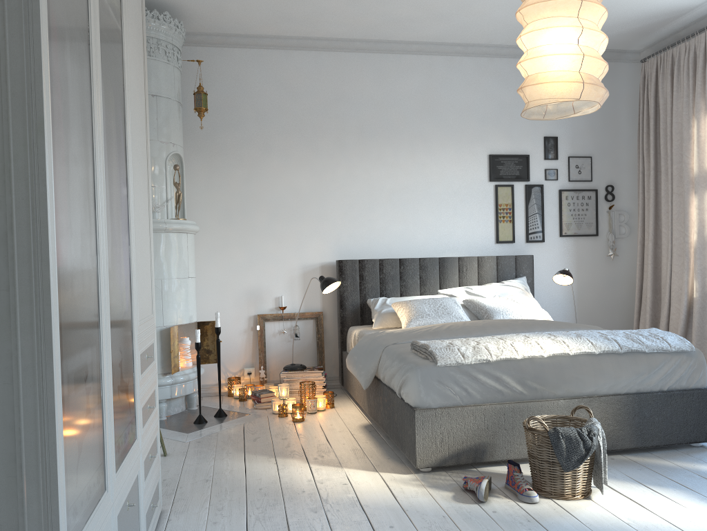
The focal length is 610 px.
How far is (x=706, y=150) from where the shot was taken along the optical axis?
4.52m

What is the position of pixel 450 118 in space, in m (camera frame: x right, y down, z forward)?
(0.82, -1.34, 5.19)

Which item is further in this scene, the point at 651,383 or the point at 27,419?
the point at 651,383

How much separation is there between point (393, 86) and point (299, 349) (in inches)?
91.0

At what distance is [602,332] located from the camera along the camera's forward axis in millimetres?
3335

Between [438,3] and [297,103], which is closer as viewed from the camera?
[438,3]

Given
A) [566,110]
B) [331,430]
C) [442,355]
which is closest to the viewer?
[566,110]

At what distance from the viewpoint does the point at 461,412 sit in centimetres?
294

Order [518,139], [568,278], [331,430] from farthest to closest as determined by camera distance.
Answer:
[518,139] → [568,278] → [331,430]

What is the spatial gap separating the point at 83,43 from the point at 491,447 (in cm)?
251

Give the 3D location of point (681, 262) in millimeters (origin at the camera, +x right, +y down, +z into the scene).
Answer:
(2550, -112, 4765)

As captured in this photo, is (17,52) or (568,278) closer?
(17,52)

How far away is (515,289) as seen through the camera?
493 centimetres

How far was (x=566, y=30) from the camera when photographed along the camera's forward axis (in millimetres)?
2212

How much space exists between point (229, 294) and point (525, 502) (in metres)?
3.00

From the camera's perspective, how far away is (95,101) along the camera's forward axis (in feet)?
5.18

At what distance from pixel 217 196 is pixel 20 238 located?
378 centimetres

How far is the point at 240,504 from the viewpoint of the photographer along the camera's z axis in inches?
103

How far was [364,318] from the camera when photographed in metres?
4.92

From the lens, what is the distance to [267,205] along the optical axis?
16.2 ft

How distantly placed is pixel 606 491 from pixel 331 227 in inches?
118

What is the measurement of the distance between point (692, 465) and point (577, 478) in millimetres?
800

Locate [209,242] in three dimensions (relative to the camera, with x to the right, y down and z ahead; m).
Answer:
(-1.14, -0.27, 4.84)
